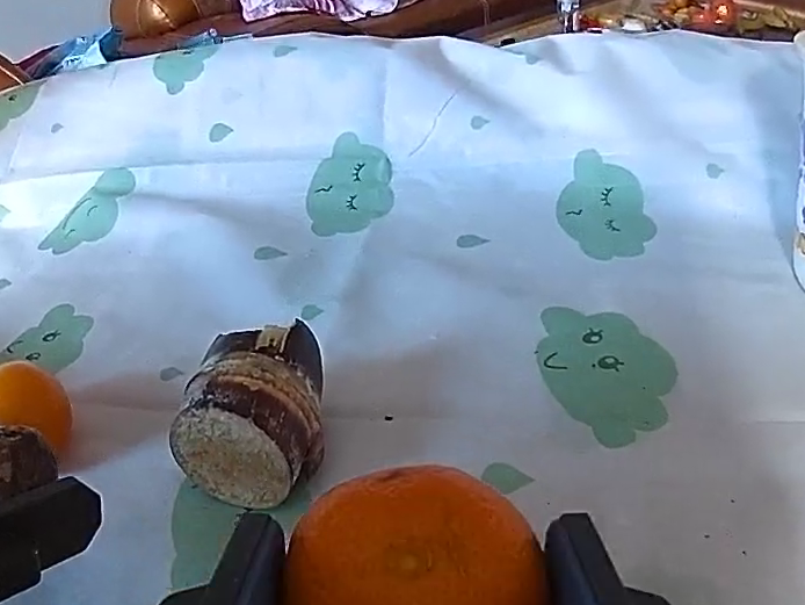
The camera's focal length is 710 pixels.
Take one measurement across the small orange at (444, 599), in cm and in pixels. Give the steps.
Real span ≈ 4.2 cm
Endpoints: (282, 599), (548, 599)
Apparent span = 548 − 282 = 266 px
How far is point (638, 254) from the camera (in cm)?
27.9
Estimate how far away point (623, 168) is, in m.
0.311
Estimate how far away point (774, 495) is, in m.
0.175
